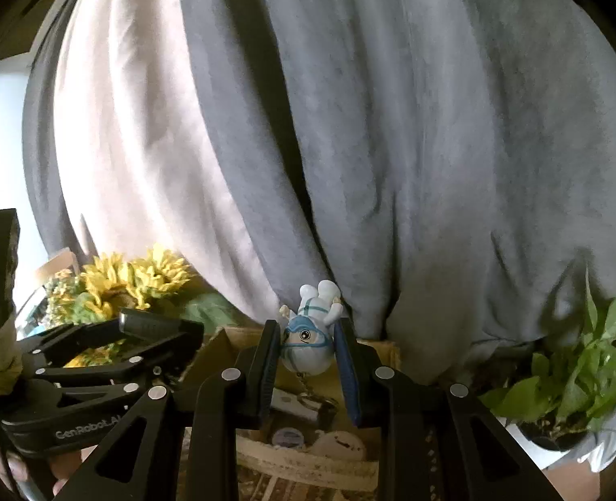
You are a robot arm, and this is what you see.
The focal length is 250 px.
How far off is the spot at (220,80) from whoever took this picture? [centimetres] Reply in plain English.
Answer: I'd estimate 19 centimetres.
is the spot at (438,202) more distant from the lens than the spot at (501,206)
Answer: no
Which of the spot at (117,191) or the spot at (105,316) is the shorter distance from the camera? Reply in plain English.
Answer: It looks like the spot at (105,316) is nearer.
